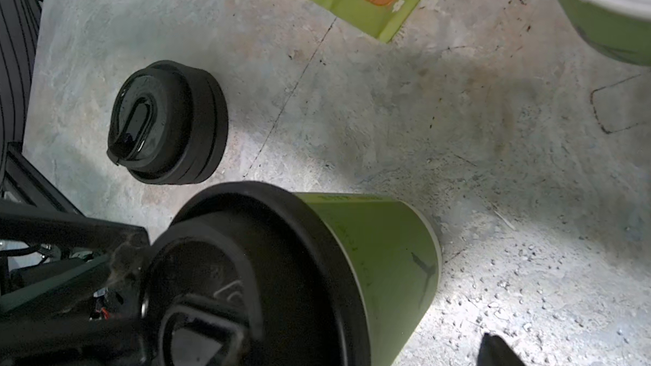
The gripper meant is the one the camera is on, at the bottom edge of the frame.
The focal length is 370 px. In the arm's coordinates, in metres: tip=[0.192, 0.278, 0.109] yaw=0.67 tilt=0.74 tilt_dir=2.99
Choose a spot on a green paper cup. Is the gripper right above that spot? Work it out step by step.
Green paper cup: pixel (404, 295)
Spot straight below the gripper: (362, 355)
Gap right in the picture: about -0.007 m, ignoring height (the point only appears right of the landing spot because of the viewpoint)
Gap up in the picture: about 0.002 m
Picture right, in the arm's axes = (cos(yaw), sin(yaw)) = (cos(0.67), sin(0.67)) = (0.784, 0.621)
Picture up, in the arm's axes = (-sin(yaw), cos(yaw)) = (-0.621, 0.784)
Move = gap right * picture right + gap up * picture up = -0.007 * (0.784, 0.621) + 0.002 * (-0.621, 0.784) = (-0.007, -0.003) m
Goal = tip + move = (0.192, 0.278) + (-0.007, -0.003) = (0.185, 0.275) m
Length of the move = sqrt((-0.007)^2 + (-0.003)^2) = 0.008 m
Lined up (within 0.02 m)? 0.008 < 0.02, so yes
